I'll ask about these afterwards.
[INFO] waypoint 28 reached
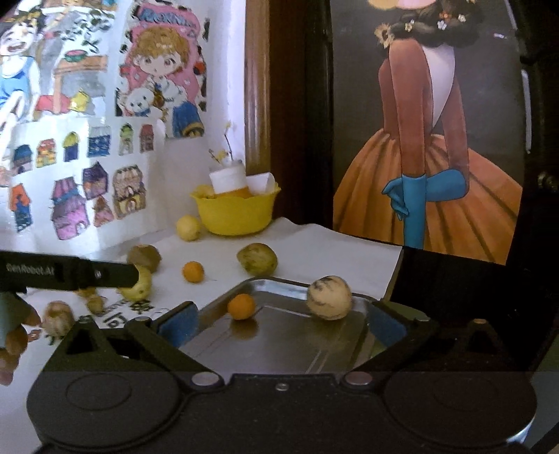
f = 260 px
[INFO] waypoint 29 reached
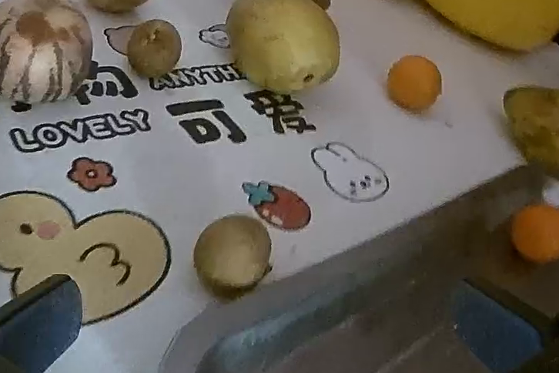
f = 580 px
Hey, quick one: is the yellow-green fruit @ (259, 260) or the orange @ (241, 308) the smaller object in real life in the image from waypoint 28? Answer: the orange
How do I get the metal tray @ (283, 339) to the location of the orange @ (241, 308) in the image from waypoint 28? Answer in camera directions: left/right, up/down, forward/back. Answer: left: 50 mm / up: 29 mm / forward: 26 mm
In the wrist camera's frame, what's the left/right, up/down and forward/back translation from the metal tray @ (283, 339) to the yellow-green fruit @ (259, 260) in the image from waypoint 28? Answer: left: 37 mm / up: 79 mm / forward: 117 mm
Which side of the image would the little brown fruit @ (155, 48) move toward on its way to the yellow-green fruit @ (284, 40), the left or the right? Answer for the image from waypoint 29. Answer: right
